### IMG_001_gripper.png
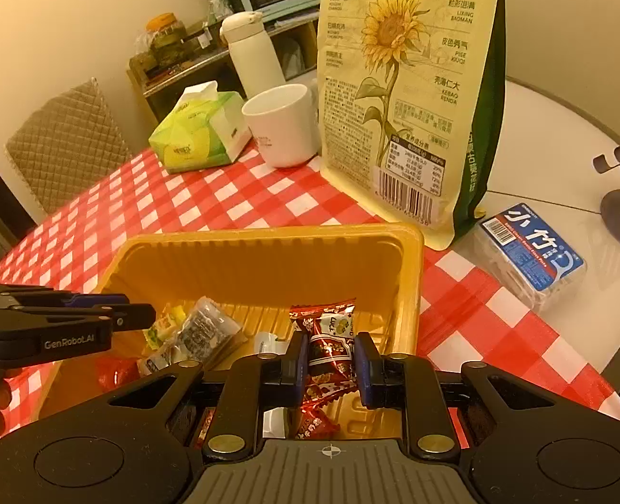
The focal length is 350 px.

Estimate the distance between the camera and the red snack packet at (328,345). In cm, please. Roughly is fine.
14 centimetres
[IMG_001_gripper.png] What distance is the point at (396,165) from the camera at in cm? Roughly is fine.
29 centimetres
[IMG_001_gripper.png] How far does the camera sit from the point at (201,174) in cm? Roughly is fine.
51 centimetres
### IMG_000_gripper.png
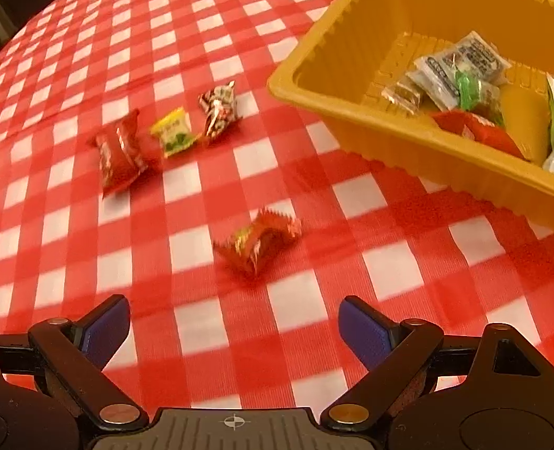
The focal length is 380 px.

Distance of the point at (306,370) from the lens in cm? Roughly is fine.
20 centimetres
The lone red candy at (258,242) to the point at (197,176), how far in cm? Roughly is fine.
9 centimetres
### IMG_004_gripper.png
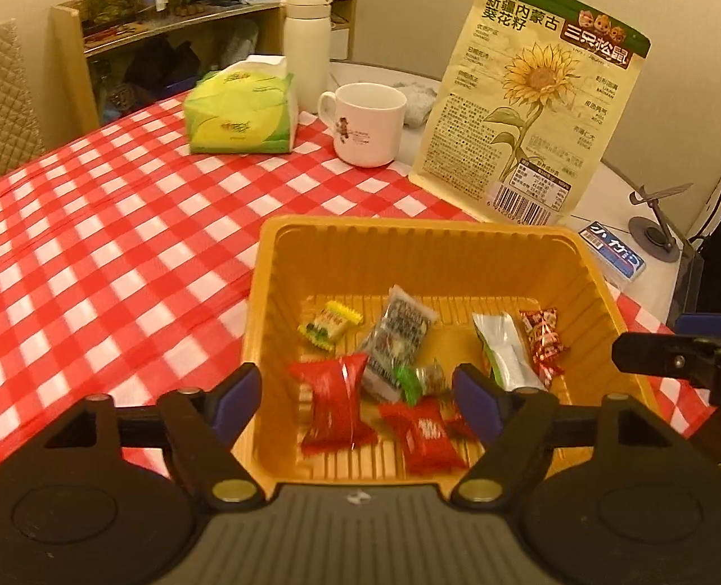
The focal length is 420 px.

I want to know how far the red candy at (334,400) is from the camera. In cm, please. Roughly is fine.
26 centimetres
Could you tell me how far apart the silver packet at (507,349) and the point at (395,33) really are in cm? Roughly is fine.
122 centimetres
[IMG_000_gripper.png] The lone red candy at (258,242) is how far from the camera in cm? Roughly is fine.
22 centimetres
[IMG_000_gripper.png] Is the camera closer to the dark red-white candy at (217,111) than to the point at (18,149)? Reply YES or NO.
YES
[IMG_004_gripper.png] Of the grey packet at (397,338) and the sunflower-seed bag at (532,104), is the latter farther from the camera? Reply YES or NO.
YES
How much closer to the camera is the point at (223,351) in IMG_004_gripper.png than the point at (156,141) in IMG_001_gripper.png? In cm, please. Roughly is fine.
18 centimetres
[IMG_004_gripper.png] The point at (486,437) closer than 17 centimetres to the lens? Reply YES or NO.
YES
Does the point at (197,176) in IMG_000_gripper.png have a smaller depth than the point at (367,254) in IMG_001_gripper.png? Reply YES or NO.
NO
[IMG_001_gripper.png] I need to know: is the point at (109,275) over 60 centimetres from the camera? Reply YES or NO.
NO
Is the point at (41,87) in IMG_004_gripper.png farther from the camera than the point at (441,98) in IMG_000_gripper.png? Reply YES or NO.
YES
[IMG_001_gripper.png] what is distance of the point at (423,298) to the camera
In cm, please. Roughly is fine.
26 centimetres
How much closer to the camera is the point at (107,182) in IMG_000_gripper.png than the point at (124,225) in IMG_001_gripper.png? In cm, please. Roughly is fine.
22 centimetres
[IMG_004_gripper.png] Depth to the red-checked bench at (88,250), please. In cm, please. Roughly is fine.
37 centimetres
